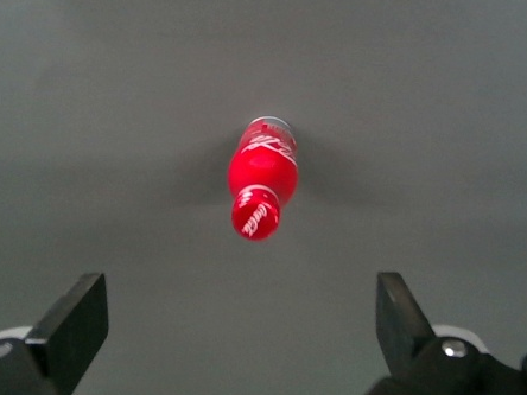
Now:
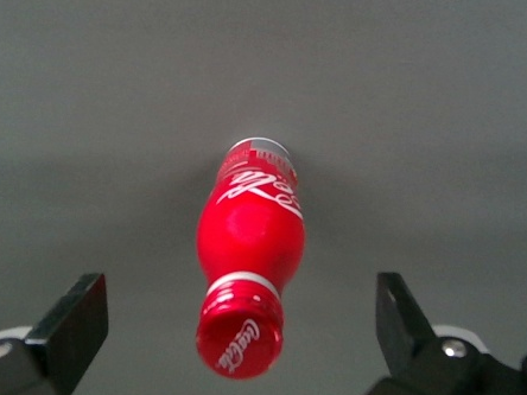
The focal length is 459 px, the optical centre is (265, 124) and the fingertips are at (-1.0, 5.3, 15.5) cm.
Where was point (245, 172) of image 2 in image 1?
[259, 136]
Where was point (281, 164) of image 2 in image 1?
[285, 133]
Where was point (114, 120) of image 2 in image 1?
[164, 101]
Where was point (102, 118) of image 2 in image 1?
[156, 99]
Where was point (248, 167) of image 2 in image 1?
[261, 133]
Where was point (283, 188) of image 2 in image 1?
[285, 146]
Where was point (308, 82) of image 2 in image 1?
[306, 77]
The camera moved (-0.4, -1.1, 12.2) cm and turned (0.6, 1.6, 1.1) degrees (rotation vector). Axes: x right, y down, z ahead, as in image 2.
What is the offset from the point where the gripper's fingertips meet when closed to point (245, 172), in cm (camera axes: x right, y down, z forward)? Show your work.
Same point in image 1: (259, 136)
Lens distortion: small
With the camera's turn undone = (259, 136) rotated by (-0.6, -1.6, -1.1) degrees = (246, 141)
Shift in y = 141 − 172 = -31 px
Pixels from centre = 141 − 124 = 17 px
Depth = (focal length × move down − pixels from centre × move ahead) ÷ shift = (459 × (-1.1) − 17 × 12.2) ÷ (-31) = (-504.9 − 207.4) ÷ (-31) = -712.3 ÷ (-31) = 23.0 cm
Right of the camera = (x − centre x) × depth ÷ focal length = (245 − 265) × 23.0 ÷ 459 = -1.0 cm
Down from the camera = (y − centre y) × depth ÷ focal length = (172 − 124) × 23.0 ÷ 459 = 2.4 cm
From the fingertips = (right, down, depth) − fingertips = (-1.0, 2.4, 23.0) − (-1.0, 5.3, 15.5) = (0.0, -2.9, 7.5) cm
Is that point where the fingertips would close? no
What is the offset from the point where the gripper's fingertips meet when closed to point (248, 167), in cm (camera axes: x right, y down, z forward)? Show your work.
Same point in image 1: (261, 133)
Lens distortion: small
With the camera's turn undone = (261, 133) rotated by (-0.6, -1.6, -1.1) degrees = (248, 138)
Shift in y = 138 − 167 = -29 px
Pixels from centre = 138 − 124 = 14 px
Depth = (focal length × move down − pixels from centre × move ahead) ÷ shift = (459 × (-1.1) − 14 × 12.2) ÷ (-29) = (-504.9 − 170.8) ÷ (-29) = -675.7 ÷ (-29) = 23.3 cm
Right of the camera = (x − centre x) × depth ÷ focal length = (248 − 265) × 23.3 ÷ 459 = -0.9 cm
Down from the camera = (y − centre y) × depth ÷ focal length = (167 − 124) × 23.3 ÷ 459 = 2.2 cm
From the fingertips = (right, down, depth) − fingertips = (-0.9, 2.2, 23.3) − (-1.0, 5.3, 15.5) = (0.1, -3.1, 7.8) cm
Is that point where the fingertips would close? no
